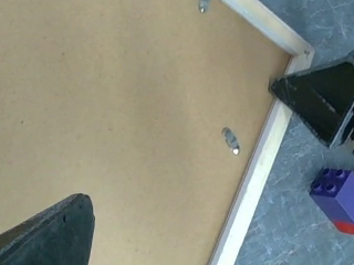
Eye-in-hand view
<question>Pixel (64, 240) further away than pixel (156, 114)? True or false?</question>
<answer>False.</answer>
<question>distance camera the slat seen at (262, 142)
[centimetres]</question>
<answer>Its depth is about 37.9 centimetres.</answer>
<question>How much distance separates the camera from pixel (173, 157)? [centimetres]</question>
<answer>34.3 centimetres.</answer>
